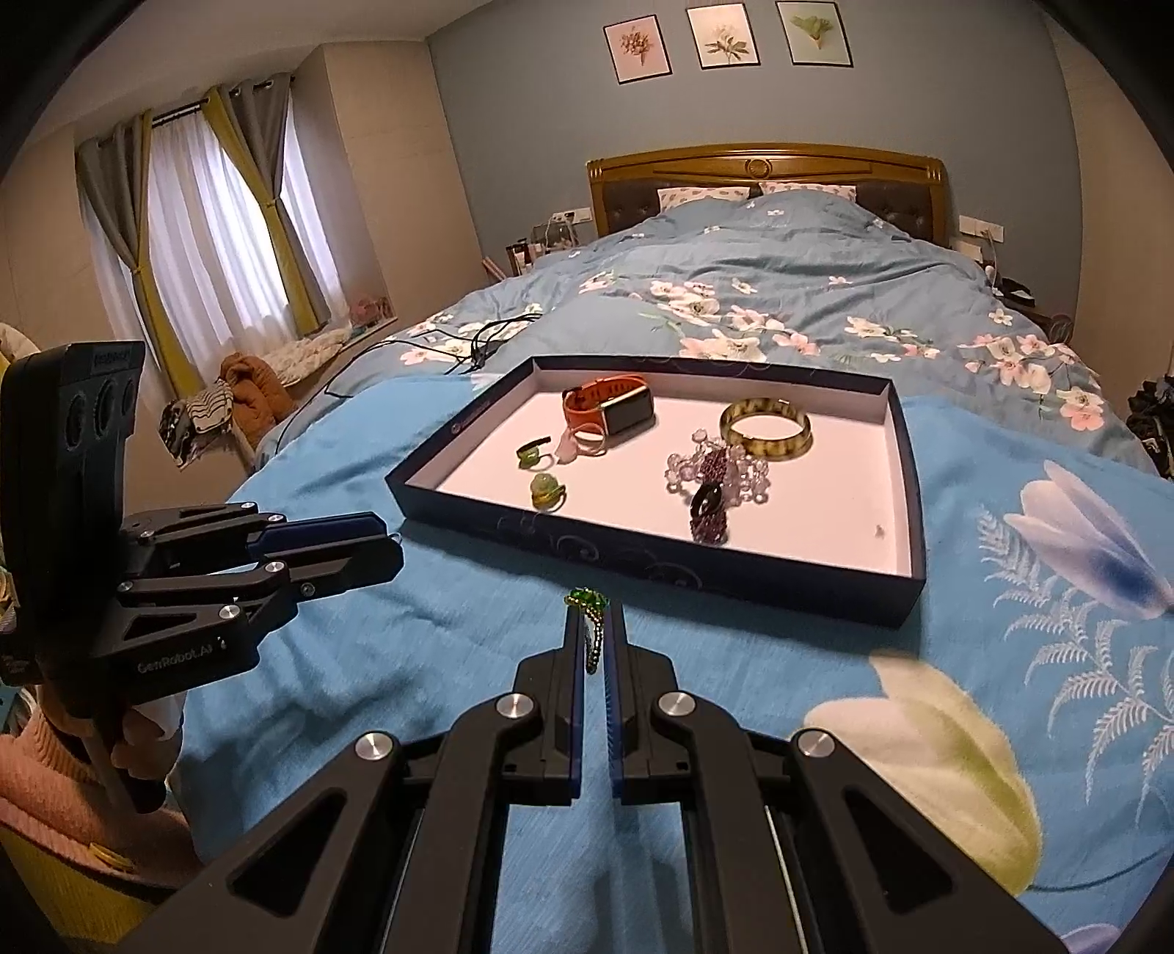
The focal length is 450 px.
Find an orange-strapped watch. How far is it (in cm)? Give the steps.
Pixel: (617, 402)
Edge pixels: (567, 421), (650, 391)
Apparent span = √((650 - 567)² + (421 - 391)²) = 88 px
Physical span ≈ 6.1 cm
Depth = focal length × physical span / apparent span = 450 × 6.1 / 88 = 31.2 cm
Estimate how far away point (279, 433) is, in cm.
87.5
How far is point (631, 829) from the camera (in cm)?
12.5
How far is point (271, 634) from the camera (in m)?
0.221
